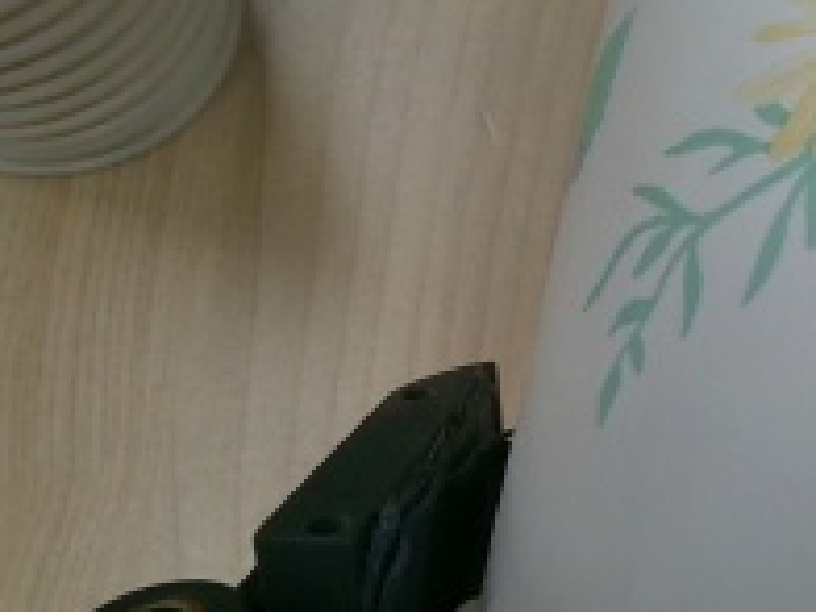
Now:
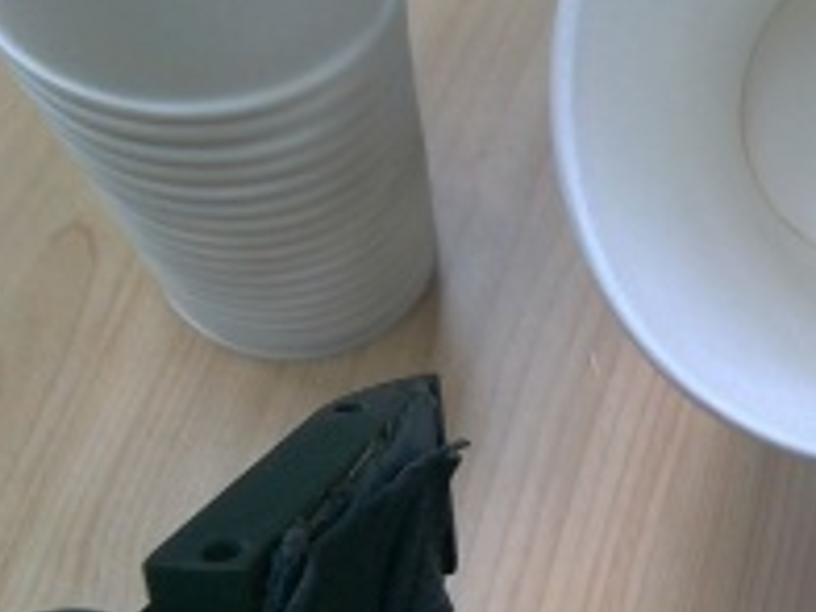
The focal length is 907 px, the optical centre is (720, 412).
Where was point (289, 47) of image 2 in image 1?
out of view
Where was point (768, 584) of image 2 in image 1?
hidden
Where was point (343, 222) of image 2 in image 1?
out of view
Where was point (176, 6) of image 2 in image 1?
out of view
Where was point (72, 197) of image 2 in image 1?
out of view
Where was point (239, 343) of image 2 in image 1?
out of view
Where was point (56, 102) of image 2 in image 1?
out of view
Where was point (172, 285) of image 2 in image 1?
out of view
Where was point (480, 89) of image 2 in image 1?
out of view
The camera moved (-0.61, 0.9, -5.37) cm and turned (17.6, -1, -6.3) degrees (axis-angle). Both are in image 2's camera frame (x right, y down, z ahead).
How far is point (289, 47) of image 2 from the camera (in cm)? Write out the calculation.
In image 1: out of view, so can't triangulate
Depth ≈ 15.4 cm
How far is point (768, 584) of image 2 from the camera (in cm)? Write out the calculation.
In image 1: hidden, so can't triangulate
Depth ≈ 23.8 cm
